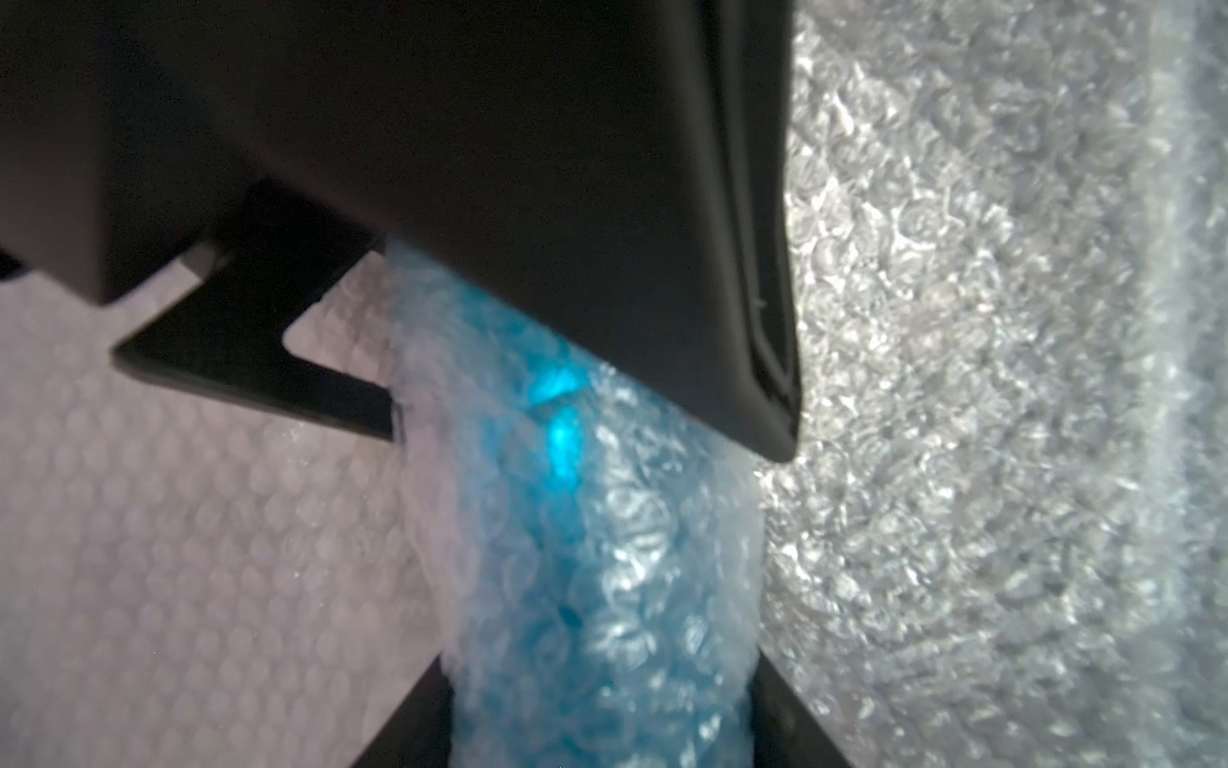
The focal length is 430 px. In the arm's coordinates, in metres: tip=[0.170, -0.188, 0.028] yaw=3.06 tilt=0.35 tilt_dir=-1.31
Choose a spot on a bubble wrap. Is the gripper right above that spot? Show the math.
Bubble wrap: pixel (995, 609)
Spot straight below the gripper: (608, 576)
Gap right in the image ~ 0.095 m
Gap up in the image ~ -0.002 m
Image right, in the arm's axes = (cos(yaw), sin(yaw)) = (cos(3.06), sin(3.06)) = (-0.997, 0.082)
Image up, in the arm's axes = (-sin(yaw), cos(yaw)) = (-0.082, -0.997)
Move = gap right * image right + gap up * image up = 0.095 * (-0.997, 0.082) + (-0.002) * (-0.082, -0.997) = (-0.095, 0.010) m
New position = tip + move = (0.170, -0.188) + (-0.095, 0.010) = (0.075, -0.178) m
Length of the move = sqrt((-0.095)**2 + 0.010**2) = 0.096 m
Lined up (within 0.02 m)? 0.096 >= 0.02, so no
